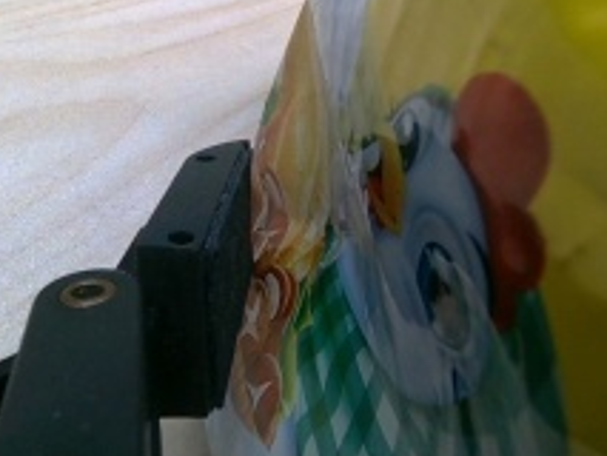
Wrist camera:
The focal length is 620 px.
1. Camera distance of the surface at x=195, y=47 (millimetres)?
about 173 millimetres
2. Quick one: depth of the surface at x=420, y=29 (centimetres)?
about 6.2 centimetres
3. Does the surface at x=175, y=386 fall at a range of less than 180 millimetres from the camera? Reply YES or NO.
YES
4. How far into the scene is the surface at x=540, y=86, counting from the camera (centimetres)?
about 4.8 centimetres
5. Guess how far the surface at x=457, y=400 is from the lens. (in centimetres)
about 6.1 centimetres
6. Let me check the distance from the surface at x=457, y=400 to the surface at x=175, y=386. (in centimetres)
about 3.9 centimetres
